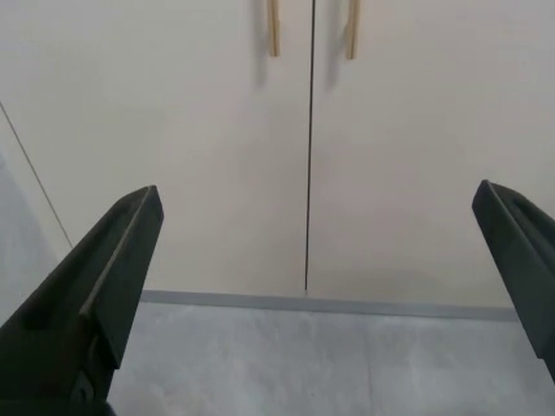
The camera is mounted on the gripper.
* **viewer distance to the floor located at (316, 367):** 747 millimeters.
* **depth reading for point (503, 61):** 438 millimeters.
* **nearer of point (429, 356) and point (389, 91):** Point (389, 91).
* **depth at point (7, 241):** 601 millimeters.
* **range to point (538, 29):** 413 millimeters.
* **point (332, 20) distance to camera:** 429 millimeters.
* **measured depth of point (452, 317):** 812 millimeters.
* **spatial distance point (503, 61) to the floor located at (316, 367):** 570 millimeters.
